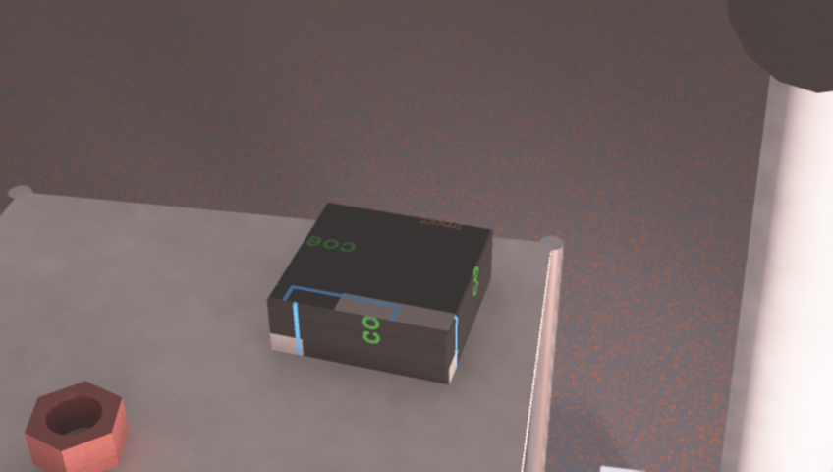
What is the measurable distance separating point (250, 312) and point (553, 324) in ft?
0.50

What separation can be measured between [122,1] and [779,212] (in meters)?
1.88

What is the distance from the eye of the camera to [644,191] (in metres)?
1.72

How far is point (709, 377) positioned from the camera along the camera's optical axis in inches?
55.18

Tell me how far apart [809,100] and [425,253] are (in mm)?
194

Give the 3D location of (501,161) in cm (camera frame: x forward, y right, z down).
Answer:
(178.8, 12.9, -11.2)

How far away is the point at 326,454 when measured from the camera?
444 mm

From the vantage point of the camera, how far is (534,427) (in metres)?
0.62

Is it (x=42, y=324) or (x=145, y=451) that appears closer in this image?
(x=145, y=451)

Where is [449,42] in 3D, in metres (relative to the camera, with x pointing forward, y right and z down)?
(2.108, 0.059, -0.345)

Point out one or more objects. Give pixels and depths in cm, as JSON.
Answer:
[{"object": "nut", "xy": [71, 417], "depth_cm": 45.1}]

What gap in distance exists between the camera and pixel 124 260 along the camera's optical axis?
543 millimetres

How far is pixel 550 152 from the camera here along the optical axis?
1.81 metres

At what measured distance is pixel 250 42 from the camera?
2112 mm

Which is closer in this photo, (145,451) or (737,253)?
(145,451)

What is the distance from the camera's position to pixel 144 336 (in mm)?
500

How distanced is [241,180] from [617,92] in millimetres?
648

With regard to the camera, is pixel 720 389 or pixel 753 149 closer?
pixel 720 389
